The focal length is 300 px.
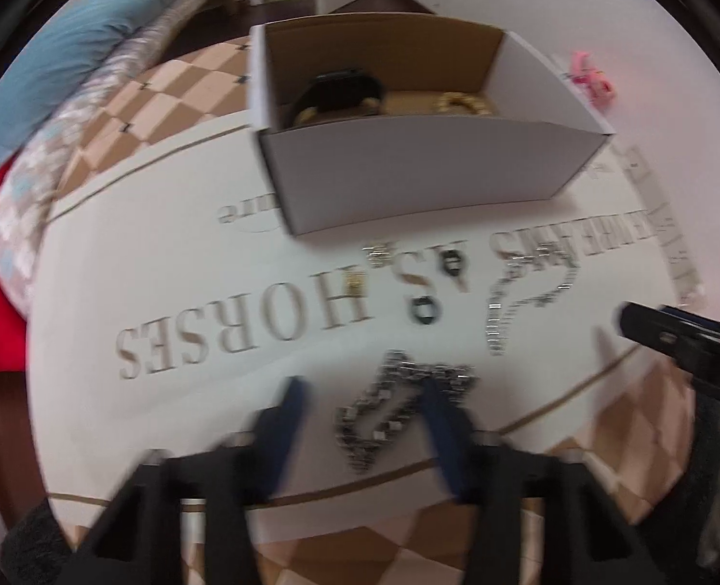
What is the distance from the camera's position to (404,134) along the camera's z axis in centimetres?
9.6

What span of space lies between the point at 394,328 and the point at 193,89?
0.27 meters

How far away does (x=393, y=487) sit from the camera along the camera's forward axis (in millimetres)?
113

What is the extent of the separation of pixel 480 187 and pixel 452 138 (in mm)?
48

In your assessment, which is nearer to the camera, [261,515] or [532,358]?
[261,515]

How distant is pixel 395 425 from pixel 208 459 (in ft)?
0.27

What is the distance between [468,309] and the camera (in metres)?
0.14

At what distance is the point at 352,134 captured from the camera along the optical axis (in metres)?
0.09

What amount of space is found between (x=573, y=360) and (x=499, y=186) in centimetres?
10.8

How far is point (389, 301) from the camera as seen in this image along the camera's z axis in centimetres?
14.0

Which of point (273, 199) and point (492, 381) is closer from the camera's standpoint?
point (492, 381)

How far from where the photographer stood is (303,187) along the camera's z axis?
0.11 metres

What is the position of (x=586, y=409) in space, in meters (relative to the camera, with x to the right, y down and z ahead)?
(0.134, 0.067, 0.126)

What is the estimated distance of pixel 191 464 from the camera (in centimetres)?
6.4

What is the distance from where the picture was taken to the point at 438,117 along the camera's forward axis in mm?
90

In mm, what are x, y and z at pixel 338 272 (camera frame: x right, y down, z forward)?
(-10, -9, 143)

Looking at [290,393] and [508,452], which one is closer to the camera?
[508,452]

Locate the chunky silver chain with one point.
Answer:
(397, 407)
